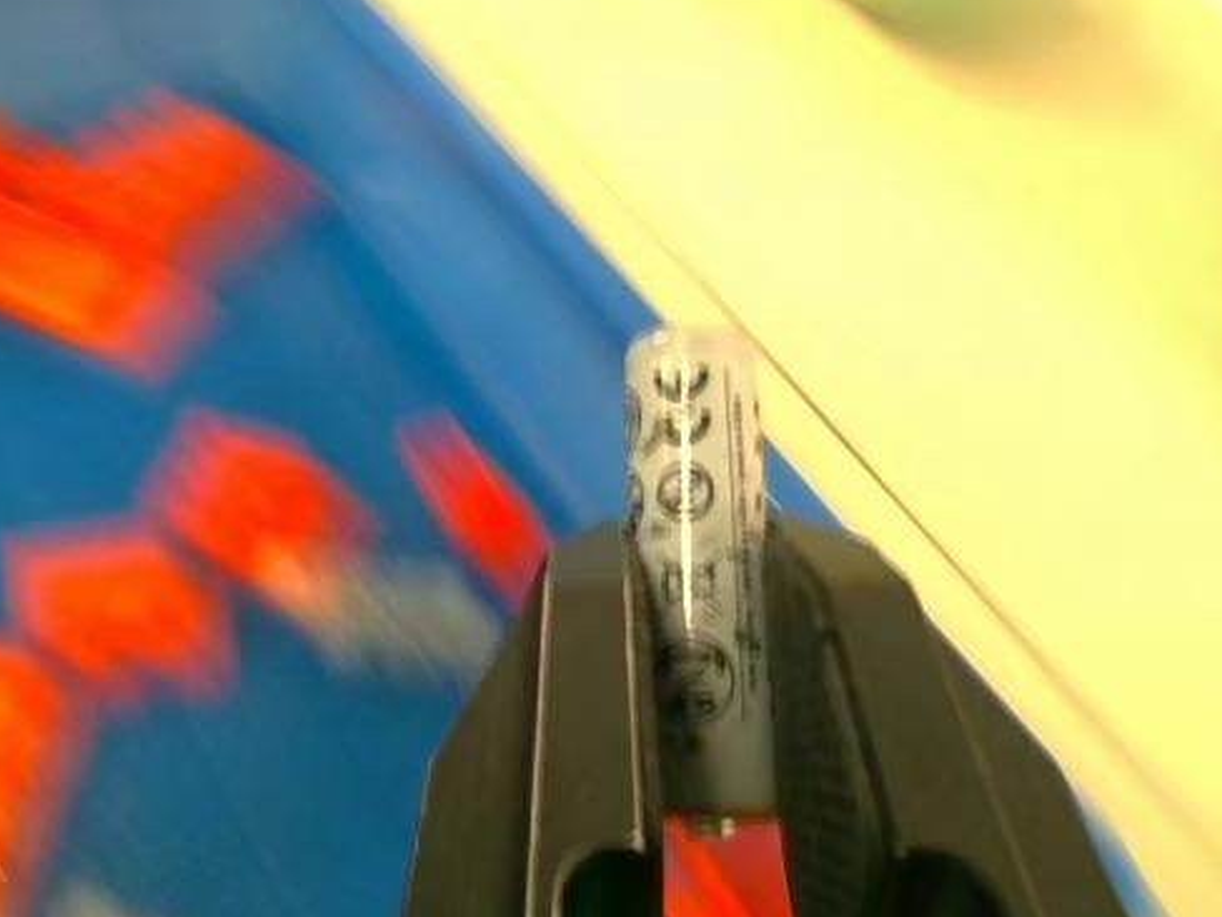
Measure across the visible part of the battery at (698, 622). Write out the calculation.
Real size ~ 4.9 cm
Edge pixels: (691, 328), (704, 824)
Size in the image = sqrt((704 - 691)**2 + (824 - 328)**2) = 496 px
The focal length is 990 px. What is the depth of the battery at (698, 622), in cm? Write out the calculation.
Distance = focal length * real size / size in the image = 990 * 4.9 / 496 = 9.8 cm
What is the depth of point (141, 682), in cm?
18.8
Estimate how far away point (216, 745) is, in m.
0.183
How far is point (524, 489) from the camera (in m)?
0.227
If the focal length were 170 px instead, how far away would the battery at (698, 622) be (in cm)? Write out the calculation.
Distance = focal length * real size / size in the image = 170 * 4.9 / 496 = 1.7 cm
